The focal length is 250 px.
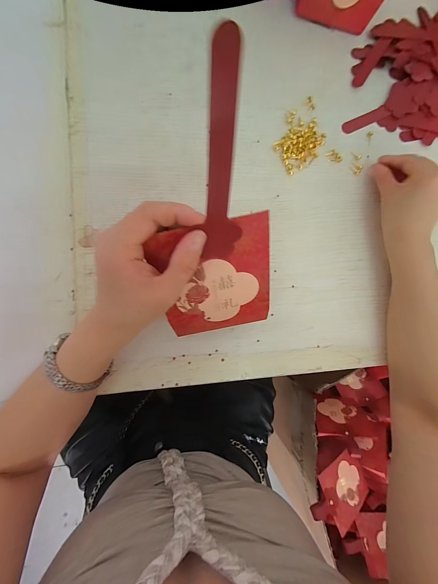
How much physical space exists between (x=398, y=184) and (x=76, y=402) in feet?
1.45

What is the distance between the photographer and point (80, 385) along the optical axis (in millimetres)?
224

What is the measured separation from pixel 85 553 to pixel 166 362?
165 millimetres

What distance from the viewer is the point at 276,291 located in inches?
12.62

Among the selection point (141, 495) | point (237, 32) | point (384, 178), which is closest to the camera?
point (237, 32)

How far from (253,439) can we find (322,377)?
195 mm

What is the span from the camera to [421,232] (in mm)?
293

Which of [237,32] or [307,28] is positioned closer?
[237,32]

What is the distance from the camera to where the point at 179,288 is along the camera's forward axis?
0.609 ft

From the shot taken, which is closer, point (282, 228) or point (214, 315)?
point (214, 315)

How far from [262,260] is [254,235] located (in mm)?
26

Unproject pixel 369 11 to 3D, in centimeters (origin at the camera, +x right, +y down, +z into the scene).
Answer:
(19.6, -36.6, 32.4)

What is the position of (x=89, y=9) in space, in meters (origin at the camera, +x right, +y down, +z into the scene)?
(-0.162, -0.355, 0.312)

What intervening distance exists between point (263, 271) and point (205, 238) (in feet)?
0.21

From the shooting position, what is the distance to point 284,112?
0.33m

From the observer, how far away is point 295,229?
1.081 ft

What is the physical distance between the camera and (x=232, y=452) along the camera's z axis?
42.0 centimetres

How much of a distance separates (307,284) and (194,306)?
0.559 feet

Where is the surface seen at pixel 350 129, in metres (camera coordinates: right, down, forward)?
(0.183, -0.226, 0.346)

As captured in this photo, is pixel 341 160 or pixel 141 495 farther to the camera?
pixel 341 160

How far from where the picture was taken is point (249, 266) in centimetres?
21.3

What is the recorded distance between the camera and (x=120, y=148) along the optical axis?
312 mm

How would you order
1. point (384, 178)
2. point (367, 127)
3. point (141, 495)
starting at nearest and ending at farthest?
point (141, 495) → point (384, 178) → point (367, 127)
